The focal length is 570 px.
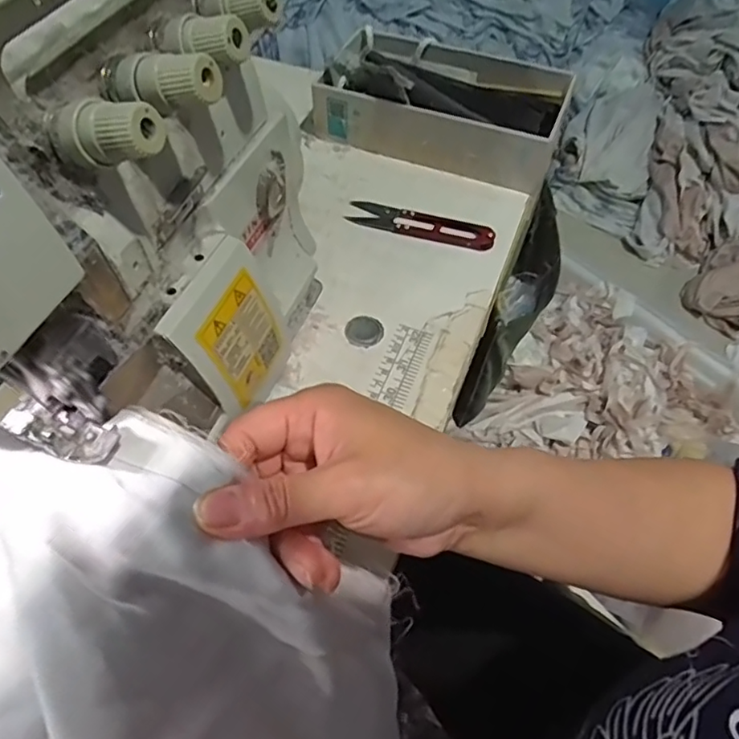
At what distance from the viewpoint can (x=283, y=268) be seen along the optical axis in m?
0.383

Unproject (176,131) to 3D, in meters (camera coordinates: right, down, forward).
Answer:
(-0.087, -0.107, 0.258)

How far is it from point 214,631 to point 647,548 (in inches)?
8.98

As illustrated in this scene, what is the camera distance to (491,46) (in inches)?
67.92

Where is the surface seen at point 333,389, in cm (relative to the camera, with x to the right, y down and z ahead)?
(-1.6, 0.9, 26.0)

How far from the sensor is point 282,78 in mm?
581

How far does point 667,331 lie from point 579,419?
0.310 meters

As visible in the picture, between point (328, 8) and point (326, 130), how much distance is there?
1429 mm

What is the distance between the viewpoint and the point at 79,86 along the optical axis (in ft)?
0.689

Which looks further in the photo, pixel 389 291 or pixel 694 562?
pixel 389 291

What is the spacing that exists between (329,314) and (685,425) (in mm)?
681

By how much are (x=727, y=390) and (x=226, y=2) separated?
0.963 m

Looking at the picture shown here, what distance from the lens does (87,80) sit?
21.2 centimetres

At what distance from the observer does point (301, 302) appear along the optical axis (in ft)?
1.335

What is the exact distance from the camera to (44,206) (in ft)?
0.632

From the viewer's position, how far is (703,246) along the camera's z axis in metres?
1.538

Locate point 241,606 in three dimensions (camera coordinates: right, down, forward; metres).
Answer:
(-0.050, 0.092, 0.223)

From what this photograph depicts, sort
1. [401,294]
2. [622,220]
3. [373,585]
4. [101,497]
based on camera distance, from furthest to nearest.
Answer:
[622,220], [401,294], [373,585], [101,497]

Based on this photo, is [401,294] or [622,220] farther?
[622,220]

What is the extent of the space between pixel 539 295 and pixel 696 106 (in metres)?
1.362

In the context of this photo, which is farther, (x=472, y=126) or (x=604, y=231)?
(x=604, y=231)

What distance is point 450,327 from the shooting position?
406mm

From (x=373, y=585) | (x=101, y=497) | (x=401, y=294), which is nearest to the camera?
(x=101, y=497)
